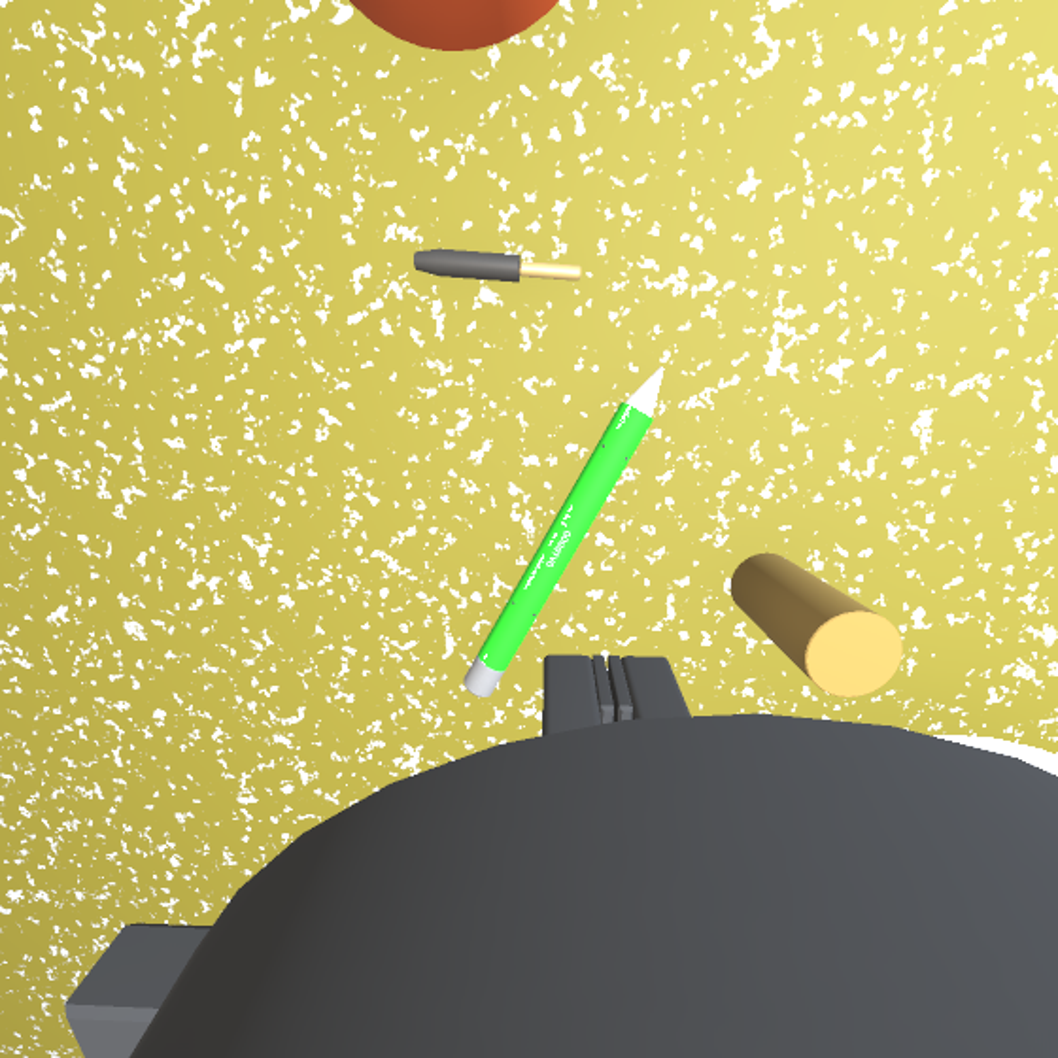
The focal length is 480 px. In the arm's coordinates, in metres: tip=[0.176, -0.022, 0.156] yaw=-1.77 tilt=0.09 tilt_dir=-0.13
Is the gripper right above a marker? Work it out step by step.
Marker: pixel (563, 537)
Where the gripper would land: (578, 553)
Gap right in the picture ~ -0.006 m
Gap up in the picture ~ 0.009 m
Picture right, in the arm's axes = (cos(yaw), sin(yaw)) = (cos(-1.77), sin(-1.77)) = (-0.198, -0.980)
Picture up, in the arm's axes = (-sin(yaw), cos(yaw)) = (0.980, -0.198)
Move = gap right * picture right + gap up * picture up = -0.006 * (-0.198, -0.980) + 0.009 * (0.980, -0.198) = (0.010, 0.004) m
Goal = tip + move = (0.176, -0.022) + (0.010, 0.004) = (0.186, -0.018) m
Length of the move = sqrt(0.010**2 + 0.004**2) = 0.011 m
Lined up (within 0.02 m)? 0.011 < 0.02, so yes
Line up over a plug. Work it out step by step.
Plug: pixel (490, 265)
Where the gripper would land: (578, 553)
Gap right in the picture ~ -0.028 m
Gap up in the picture ~ 0.088 m
Picture right, in the arm's axes = (cos(yaw), sin(yaw)) = (cos(-1.77), sin(-1.77)) = (-0.198, -0.980)
Picture up, in the arm's axes = (-sin(yaw), cos(yaw)) = (0.980, -0.198)
Move = gap right * picture right + gap up * picture up = -0.028 * (-0.198, -0.980) + 0.088 * (0.980, -0.198) = (0.092, 0.010) m
Goal = tip + move = (0.176, -0.022) + (0.092, 0.010) = (0.268, -0.012) m
Length of the move = sqrt(0.092**2 + 0.010**2) = 0.093 m
Lined up already (within 0.02 m)? 0.093 >= 0.02, so no
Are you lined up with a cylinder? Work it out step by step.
Cylinder: pixel (817, 626)
Where the gripper would land: (578, 553)
Gap right in the picture ~ 0.053 m
Gap up in the picture ~ -0.003 m
Picture right, in the arm's axes = (cos(yaw), sin(yaw)) = (cos(-1.77), sin(-1.77)) = (-0.198, -0.980)
Picture up, in the arm's axes = (-sin(yaw), cos(yaw)) = (0.980, -0.198)
Move = gap right * picture right + gap up * picture up = 0.053 * (-0.198, -0.980) + (-0.003) * (0.980, -0.198) = (-0.013, -0.051) m
Goal = tip + move = (0.176, -0.022) + (-0.013, -0.051) = (0.163, -0.073) m
Length of the move = sqrt((-0.013)**2 + (-0.051)**2) = 0.053 m
Lined up (within 0.02 m)? 0.053 >= 0.02, so no
